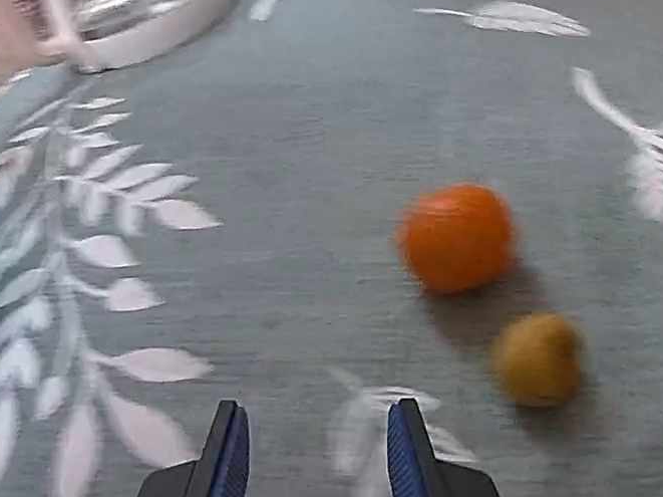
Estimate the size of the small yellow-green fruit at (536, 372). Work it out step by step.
Physical size ~ 2.8 cm
Endpoints: (536, 312), (536, 409)
Size in pixels = 409 - 312 = 97 px
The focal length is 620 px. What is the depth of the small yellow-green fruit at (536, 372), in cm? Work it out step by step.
Depth = focal length * physical size / size in pixels = 620 * 2.8 / 97 = 17.9 cm
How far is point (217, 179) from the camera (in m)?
0.302
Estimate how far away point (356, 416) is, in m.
0.191
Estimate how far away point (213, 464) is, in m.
0.097
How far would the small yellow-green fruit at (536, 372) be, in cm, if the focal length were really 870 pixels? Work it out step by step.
Depth = focal length * physical size / size in pixels = 870 * 2.8 / 97 = 25.1 cm
